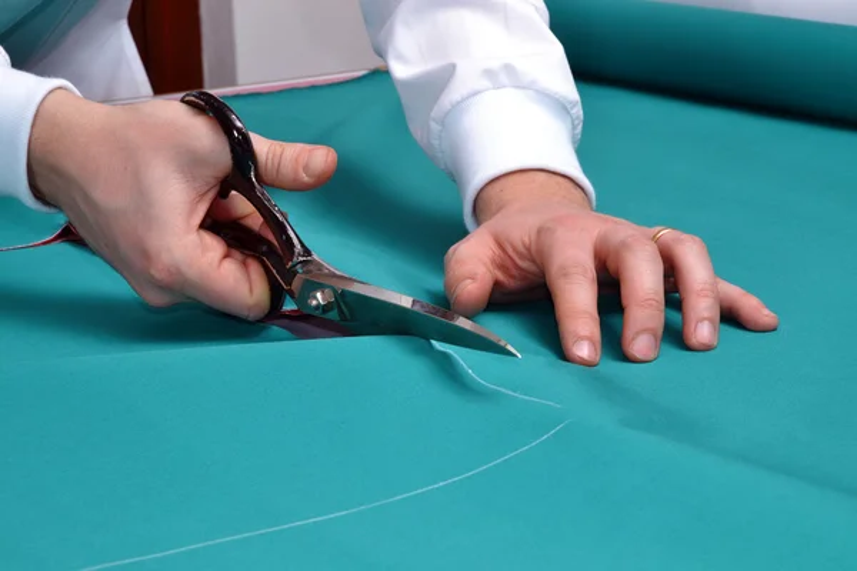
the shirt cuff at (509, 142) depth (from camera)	105.2 cm.
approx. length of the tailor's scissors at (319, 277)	22.3 cm.
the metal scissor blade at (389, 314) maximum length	12.0 cm.
